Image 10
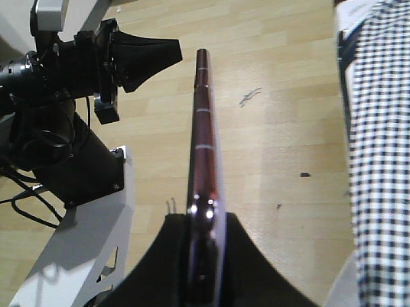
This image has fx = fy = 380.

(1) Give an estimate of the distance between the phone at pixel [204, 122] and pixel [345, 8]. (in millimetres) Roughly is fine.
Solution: About 1113 millimetres.
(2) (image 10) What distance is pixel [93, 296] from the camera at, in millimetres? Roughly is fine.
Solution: About 449 millimetres.
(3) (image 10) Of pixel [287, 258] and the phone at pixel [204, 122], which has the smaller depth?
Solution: The phone at pixel [204, 122].
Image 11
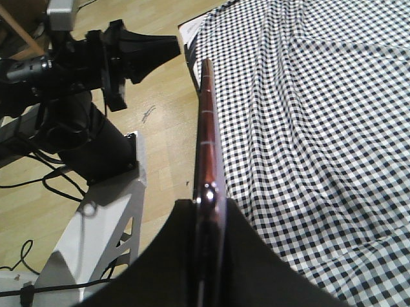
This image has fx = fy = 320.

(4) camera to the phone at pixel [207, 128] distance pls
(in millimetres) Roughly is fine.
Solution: About 126 millimetres.
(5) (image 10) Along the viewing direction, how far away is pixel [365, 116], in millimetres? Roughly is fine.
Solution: About 820 millimetres.
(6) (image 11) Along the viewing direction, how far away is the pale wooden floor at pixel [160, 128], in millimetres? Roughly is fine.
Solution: About 1763 millimetres.
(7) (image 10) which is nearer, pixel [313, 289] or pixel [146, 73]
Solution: Pixel [146, 73].
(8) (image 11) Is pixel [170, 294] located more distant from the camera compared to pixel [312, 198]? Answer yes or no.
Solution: No.
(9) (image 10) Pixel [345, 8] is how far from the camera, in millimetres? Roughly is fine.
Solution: About 1084 millimetres.
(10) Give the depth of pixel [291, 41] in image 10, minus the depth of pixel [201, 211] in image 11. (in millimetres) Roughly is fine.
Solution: 1817 millimetres.
